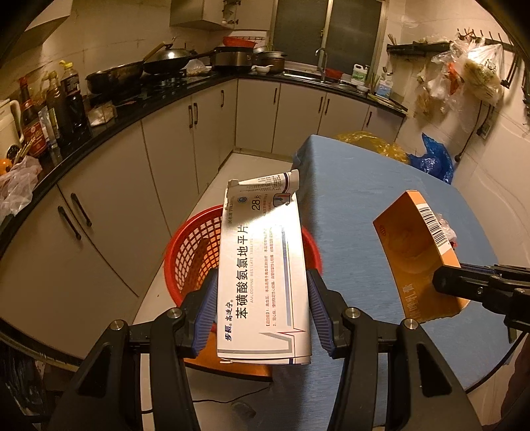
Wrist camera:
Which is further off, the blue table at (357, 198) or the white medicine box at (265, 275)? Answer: the blue table
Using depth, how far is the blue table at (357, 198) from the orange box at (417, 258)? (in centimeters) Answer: 29.4 cm
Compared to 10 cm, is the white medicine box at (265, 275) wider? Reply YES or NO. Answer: NO
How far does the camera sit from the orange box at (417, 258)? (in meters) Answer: 0.120 m
